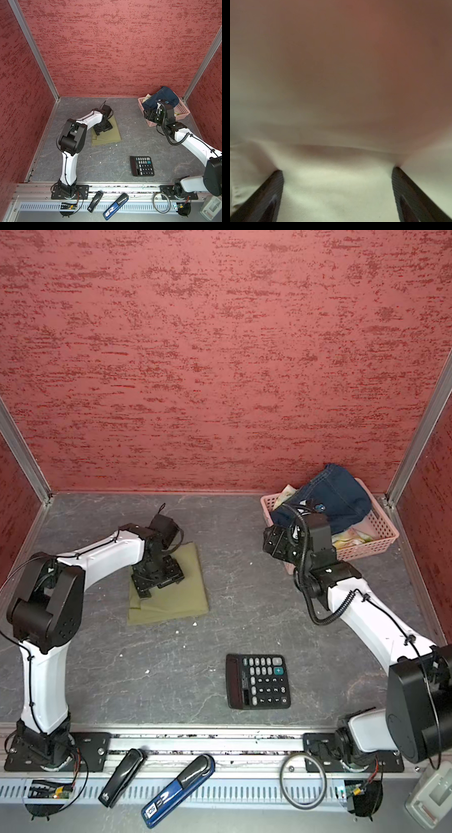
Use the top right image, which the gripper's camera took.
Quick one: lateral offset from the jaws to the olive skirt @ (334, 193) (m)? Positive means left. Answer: 0.003
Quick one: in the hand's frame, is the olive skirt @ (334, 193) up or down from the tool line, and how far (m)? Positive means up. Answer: -0.020
